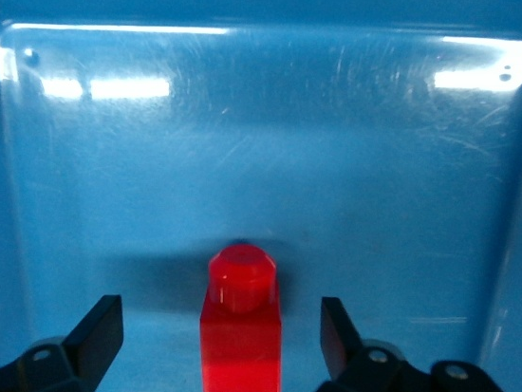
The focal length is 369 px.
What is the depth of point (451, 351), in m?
0.170
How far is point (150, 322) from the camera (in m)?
0.172
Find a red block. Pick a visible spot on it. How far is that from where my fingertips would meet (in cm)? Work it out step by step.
Where the fingertips would meet: pixel (221, 321), depth ≈ 16.4 cm
Red block: pixel (241, 349), depth ≈ 13.6 cm
Forward = object depth - fingertip depth = 13.6 - 16.4 = -2.8 cm
Right of the fingertips ≈ 0.9 cm
Down from the fingertips ≈ 0.0 cm
Distance = √(forward² + right² + down²) = √((-2.8)² + 0.9² + 0.0²) = 2.9 cm
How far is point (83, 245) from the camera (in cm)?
16.3
